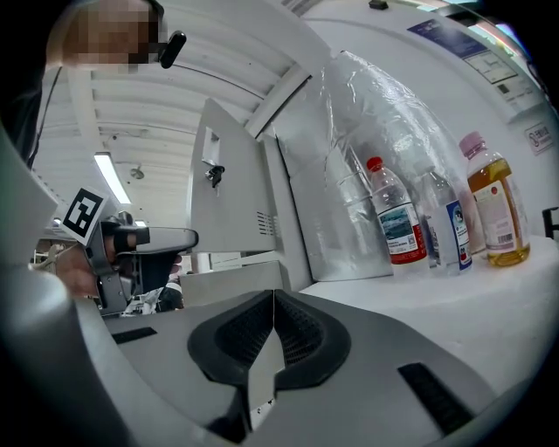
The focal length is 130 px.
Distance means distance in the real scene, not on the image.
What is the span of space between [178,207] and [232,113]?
2479 millimetres

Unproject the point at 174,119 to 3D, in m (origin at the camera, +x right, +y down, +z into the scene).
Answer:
(-1.096, -1.115, 0.955)

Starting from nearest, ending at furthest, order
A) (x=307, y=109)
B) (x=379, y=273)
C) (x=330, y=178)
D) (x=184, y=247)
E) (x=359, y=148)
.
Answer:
(x=184, y=247) → (x=379, y=273) → (x=359, y=148) → (x=330, y=178) → (x=307, y=109)

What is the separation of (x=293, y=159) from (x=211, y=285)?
444mm

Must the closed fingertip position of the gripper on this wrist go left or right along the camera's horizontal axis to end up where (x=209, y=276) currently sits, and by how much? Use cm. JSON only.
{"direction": "left", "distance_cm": 13.8}

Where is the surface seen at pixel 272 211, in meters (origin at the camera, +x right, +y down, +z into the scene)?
(-0.015, -0.038, 0.393)

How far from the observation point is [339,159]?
11.94 inches

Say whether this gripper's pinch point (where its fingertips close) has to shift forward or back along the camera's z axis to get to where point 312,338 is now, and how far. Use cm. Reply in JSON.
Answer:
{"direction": "back", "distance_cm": 4.9}

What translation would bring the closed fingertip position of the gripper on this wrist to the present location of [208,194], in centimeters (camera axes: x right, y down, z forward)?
(-11.9, -10.8, 11.3)

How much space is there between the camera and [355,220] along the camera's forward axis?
0.278 m

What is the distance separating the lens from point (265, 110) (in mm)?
1065

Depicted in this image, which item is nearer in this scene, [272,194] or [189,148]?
[272,194]

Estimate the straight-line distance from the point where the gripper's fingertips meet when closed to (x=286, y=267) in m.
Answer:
0.253

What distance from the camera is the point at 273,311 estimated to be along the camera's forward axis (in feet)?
0.317

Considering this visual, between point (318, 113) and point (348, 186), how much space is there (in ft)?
0.893

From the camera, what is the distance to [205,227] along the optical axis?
20.1cm

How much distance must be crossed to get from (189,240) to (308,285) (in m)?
0.337

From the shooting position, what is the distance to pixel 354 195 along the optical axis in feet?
0.918

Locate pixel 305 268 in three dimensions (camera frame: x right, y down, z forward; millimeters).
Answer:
(82, 132, 379)

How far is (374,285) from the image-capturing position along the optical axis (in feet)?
0.673

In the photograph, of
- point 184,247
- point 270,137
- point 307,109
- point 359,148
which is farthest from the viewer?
point 270,137

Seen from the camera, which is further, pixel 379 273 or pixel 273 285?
pixel 273 285

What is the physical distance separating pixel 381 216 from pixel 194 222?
1.009 ft

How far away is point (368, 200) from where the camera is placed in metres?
0.255

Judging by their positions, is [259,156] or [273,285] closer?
[273,285]

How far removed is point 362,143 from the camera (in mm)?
254

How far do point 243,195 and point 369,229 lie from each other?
0.300 m
